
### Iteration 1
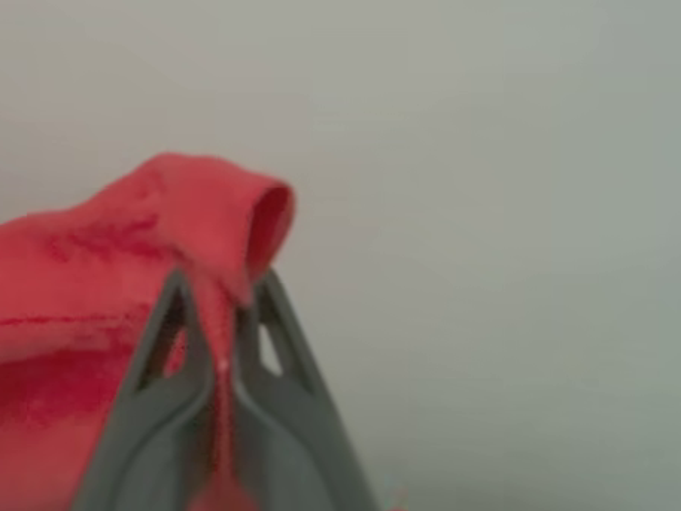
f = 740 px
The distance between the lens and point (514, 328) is 37.2 cm.
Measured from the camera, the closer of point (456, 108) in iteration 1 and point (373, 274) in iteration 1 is point (456, 108) in iteration 1.

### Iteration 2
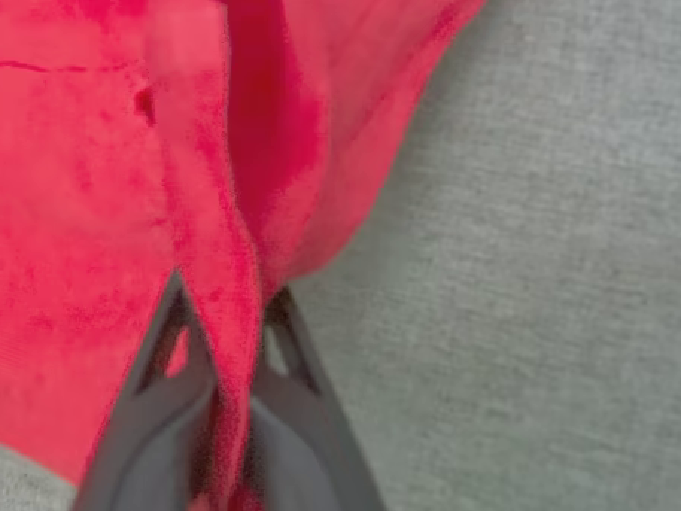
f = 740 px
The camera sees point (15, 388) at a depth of 15.5 cm.
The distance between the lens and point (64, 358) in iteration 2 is 15.3 cm.
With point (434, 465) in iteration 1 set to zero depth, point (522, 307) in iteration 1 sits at -7.8 cm.
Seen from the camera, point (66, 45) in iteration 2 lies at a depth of 16.0 cm.
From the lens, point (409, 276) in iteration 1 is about 35.8 cm away.
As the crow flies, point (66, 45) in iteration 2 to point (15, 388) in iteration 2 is 8.0 cm.
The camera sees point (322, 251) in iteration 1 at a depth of 35.3 cm.
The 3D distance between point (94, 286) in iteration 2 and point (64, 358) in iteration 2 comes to 1.7 cm.
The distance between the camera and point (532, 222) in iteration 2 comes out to 16.0 cm.
